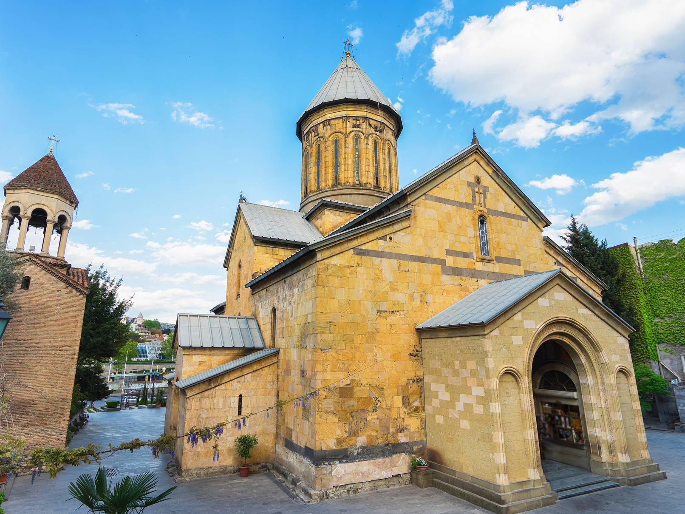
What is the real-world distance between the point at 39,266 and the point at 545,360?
1476 centimetres

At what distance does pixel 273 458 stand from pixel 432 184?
26.5 ft

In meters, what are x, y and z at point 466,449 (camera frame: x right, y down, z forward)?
(2.42, 3.79, 7.68)

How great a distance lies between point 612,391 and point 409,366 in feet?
14.6

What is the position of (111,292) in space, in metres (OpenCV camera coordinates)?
(-11.20, 1.71, 17.74)

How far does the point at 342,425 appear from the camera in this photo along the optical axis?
25.7ft

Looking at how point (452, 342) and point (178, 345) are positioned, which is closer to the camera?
point (452, 342)

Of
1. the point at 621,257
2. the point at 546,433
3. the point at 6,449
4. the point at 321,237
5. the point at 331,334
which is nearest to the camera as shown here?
the point at 6,449

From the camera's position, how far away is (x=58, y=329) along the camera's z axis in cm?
1094

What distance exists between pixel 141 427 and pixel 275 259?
1087cm

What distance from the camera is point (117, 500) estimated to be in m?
3.65

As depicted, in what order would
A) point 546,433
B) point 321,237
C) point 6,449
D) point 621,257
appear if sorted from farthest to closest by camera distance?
point 621,257 > point 321,237 > point 546,433 > point 6,449

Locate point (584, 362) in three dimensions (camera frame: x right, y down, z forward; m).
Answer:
(5.38, 2.36, 8.88)

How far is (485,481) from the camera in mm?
7208

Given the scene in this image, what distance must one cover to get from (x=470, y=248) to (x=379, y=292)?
3.27m

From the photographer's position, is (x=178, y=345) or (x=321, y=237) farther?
(x=321, y=237)

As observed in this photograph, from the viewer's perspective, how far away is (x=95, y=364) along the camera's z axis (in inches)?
718

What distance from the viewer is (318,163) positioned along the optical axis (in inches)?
621

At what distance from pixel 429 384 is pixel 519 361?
6.44ft

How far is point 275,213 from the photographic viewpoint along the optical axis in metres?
14.8

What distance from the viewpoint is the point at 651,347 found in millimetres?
20637

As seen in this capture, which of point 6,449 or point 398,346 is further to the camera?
point 398,346

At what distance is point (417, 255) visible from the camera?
31.2 ft
